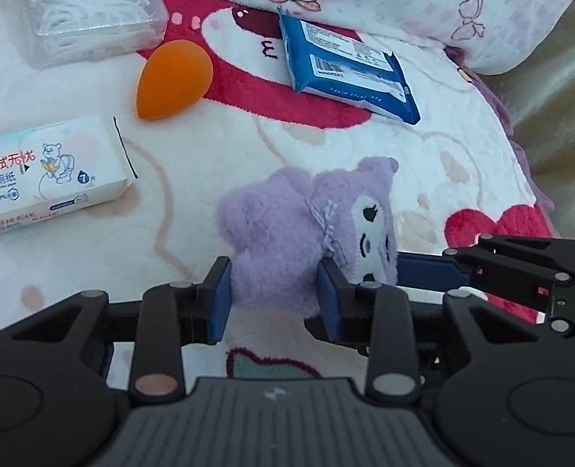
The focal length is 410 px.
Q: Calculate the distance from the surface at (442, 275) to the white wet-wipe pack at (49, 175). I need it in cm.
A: 19.7 centimeters
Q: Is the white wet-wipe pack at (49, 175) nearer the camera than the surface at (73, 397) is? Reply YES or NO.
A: NO
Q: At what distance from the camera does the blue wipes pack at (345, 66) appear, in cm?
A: 29.2 centimeters
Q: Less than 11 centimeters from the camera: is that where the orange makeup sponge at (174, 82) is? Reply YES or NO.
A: NO
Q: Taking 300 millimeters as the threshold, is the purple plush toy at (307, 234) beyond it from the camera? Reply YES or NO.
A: NO
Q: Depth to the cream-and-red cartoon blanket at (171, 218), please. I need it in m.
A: 0.207 meters
